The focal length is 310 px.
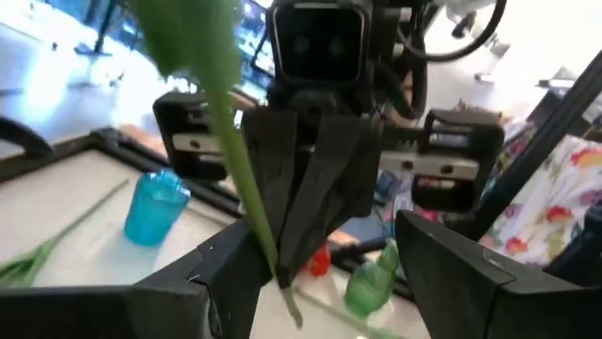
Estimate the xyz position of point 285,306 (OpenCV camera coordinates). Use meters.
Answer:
(-0.028, 0.200, 0.453)

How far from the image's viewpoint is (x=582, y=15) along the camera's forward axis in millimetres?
3160

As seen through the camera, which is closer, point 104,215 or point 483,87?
point 104,215

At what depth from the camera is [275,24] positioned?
0.150 metres

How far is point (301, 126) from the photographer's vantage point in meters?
0.154

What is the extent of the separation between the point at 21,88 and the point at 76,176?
2.633 m

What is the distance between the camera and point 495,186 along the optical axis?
59.6 cm

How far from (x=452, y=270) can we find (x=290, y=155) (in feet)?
0.285

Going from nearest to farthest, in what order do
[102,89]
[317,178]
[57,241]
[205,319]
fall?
[205,319] < [317,178] < [57,241] < [102,89]

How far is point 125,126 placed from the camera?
67.8cm

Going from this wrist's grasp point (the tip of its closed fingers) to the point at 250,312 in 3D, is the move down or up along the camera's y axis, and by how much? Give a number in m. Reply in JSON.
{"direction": "down", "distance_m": 0.020}

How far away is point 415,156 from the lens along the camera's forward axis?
15.7 cm

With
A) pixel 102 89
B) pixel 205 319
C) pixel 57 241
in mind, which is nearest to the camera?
pixel 205 319

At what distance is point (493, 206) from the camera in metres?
0.599

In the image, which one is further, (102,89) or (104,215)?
(102,89)

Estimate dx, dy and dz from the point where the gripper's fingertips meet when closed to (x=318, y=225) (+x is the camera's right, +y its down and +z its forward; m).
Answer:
(-0.005, 0.001, 0.009)

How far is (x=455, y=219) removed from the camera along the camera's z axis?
2.011 feet

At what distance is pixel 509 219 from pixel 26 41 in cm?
475.8

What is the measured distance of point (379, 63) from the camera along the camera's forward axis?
165mm

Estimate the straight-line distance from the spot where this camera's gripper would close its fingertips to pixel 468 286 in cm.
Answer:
5.1

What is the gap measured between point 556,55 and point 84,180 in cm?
485.1

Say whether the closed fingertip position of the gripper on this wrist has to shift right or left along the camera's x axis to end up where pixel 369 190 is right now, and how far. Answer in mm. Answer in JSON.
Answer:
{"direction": "right", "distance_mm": 23}

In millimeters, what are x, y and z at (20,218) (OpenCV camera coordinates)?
(-323, 53, 343)

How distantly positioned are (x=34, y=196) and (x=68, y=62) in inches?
145.86

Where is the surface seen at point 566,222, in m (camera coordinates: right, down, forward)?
(1.738, 0.333, 1.995)

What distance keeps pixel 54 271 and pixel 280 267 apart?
0.334 meters

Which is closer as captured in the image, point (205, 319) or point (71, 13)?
point (205, 319)
